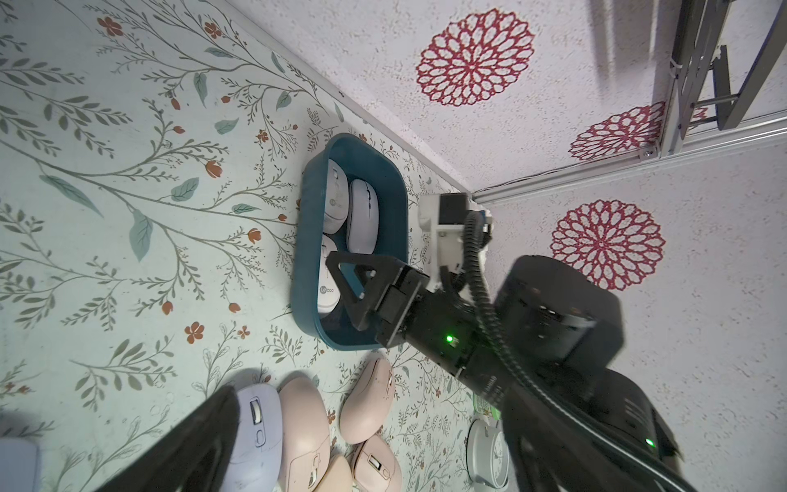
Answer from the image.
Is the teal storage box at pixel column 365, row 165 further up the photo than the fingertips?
Yes.
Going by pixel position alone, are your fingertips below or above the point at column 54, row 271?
In the picture, the fingertips are below the point at column 54, row 271.
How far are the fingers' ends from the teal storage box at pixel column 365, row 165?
35.1 centimetres.
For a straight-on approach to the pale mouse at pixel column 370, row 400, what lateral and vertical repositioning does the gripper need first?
Move the gripper 0.5 centimetres to the left and 24.8 centimetres down.
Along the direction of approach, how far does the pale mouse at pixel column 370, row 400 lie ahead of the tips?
Approximately 17.4 centimetres.
